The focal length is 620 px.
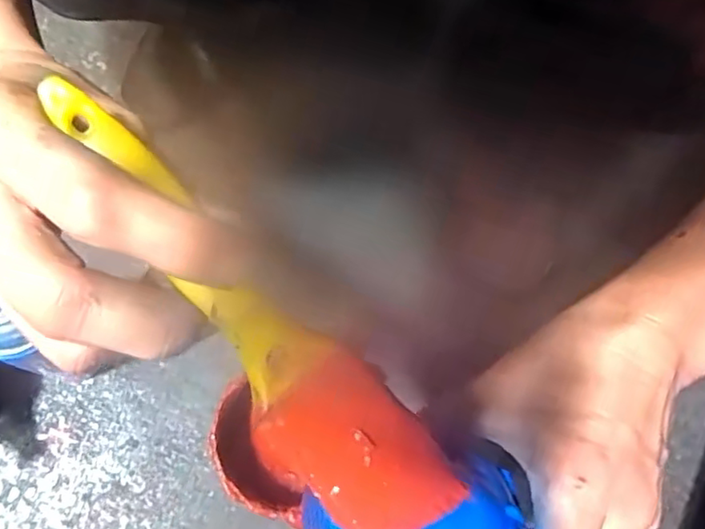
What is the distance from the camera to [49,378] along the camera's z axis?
0.47 m

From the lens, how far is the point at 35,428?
1.520 ft

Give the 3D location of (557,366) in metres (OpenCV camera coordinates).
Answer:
(0.082, 0.043, 0.274)

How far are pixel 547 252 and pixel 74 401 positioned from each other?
413 mm

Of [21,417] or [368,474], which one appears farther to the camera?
[21,417]

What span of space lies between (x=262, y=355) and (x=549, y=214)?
430mm

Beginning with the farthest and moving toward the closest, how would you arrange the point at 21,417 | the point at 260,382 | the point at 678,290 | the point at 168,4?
1. the point at 21,417
2. the point at 678,290
3. the point at 168,4
4. the point at 260,382

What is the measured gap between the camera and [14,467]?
0.45 m

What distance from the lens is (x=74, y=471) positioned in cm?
46.2

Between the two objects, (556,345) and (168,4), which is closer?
(168,4)

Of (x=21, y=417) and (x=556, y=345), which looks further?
(x=21, y=417)

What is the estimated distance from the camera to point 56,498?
0.45 meters

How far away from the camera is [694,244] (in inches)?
11.21

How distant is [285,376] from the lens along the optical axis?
0.586ft

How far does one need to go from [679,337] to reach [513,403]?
71mm

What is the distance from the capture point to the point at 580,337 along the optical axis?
0.28m

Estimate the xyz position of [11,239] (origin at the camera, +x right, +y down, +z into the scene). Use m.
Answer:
(-0.095, -0.007, 0.159)

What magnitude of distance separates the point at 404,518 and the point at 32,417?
0.39 metres

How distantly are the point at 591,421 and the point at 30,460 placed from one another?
412mm

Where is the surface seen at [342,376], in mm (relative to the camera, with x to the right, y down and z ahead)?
(-4, 33, 184)

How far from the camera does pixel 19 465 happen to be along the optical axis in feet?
1.49

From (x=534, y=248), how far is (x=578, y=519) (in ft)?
1.14

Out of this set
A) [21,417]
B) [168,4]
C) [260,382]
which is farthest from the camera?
[21,417]
